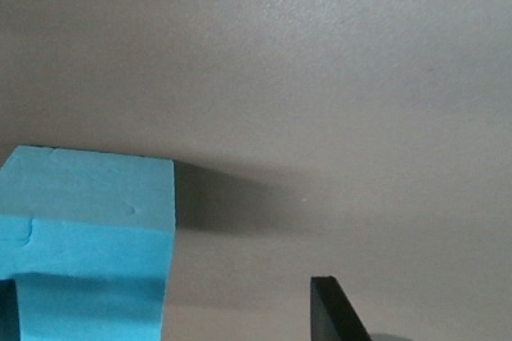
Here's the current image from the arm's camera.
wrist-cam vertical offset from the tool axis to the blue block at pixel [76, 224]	Up 3 centimeters.
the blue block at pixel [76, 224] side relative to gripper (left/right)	Left.
